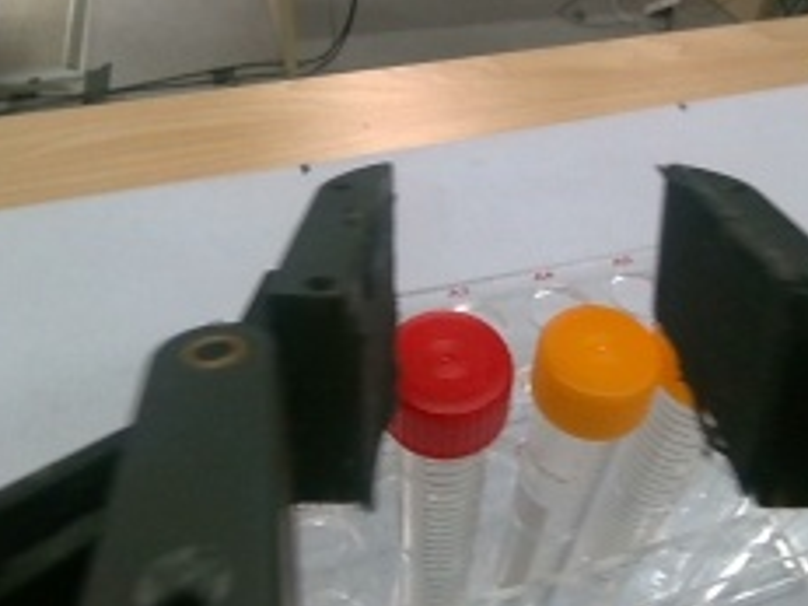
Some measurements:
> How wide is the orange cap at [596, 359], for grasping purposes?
Around 2.0 centimetres.
